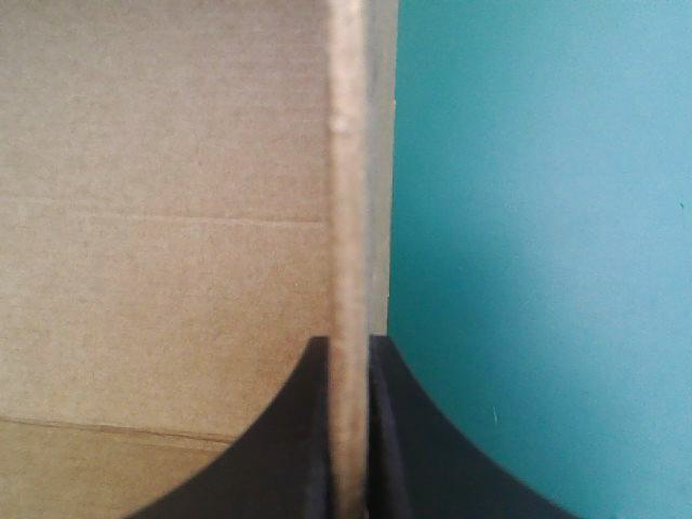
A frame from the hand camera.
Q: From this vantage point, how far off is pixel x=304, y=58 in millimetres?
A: about 159 mm
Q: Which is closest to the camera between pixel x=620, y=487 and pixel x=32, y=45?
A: pixel x=32, y=45
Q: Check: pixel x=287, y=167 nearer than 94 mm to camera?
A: nope
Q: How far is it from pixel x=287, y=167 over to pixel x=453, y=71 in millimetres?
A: about 237 mm
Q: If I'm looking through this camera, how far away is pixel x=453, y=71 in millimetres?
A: about 366 mm
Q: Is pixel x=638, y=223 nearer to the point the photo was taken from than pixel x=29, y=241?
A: nope
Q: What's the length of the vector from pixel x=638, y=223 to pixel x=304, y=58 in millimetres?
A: about 234 mm
